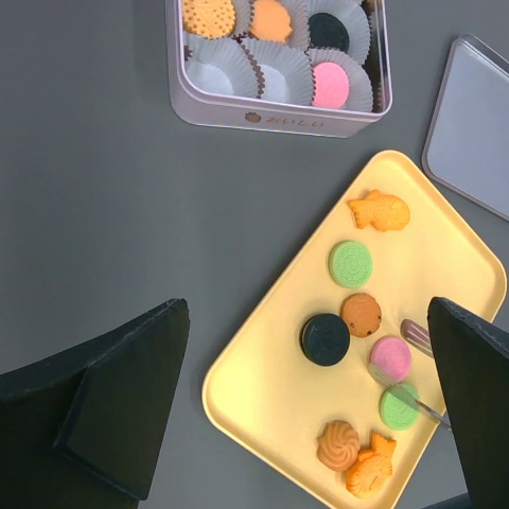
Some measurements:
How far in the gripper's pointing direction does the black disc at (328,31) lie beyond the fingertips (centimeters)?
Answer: 32.7 cm
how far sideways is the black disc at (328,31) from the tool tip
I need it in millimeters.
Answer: 18 mm right
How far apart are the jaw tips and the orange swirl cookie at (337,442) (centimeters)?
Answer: 25.5 cm
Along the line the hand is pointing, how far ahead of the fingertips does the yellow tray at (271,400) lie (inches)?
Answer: 2.0 in
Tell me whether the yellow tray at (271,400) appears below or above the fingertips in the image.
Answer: below
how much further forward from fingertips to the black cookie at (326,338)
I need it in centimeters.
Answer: 9.6 cm
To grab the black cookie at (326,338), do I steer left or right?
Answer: right
